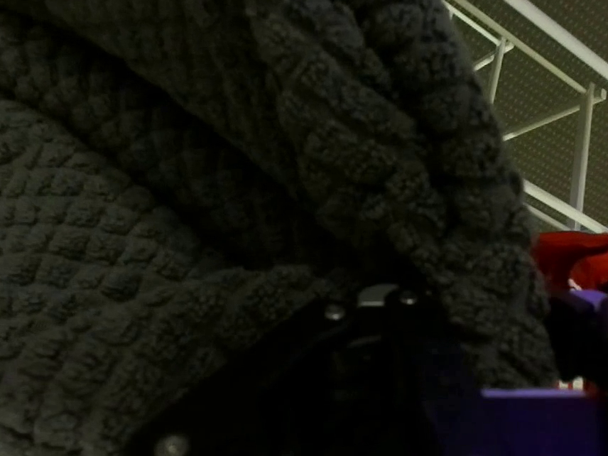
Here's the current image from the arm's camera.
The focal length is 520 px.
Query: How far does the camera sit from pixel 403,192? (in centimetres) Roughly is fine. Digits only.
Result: 15
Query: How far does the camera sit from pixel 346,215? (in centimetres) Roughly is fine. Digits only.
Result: 15
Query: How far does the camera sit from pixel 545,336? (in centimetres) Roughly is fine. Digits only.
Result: 10
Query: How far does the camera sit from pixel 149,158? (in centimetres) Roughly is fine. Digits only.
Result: 20
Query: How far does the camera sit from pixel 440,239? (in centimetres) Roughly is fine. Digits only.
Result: 14
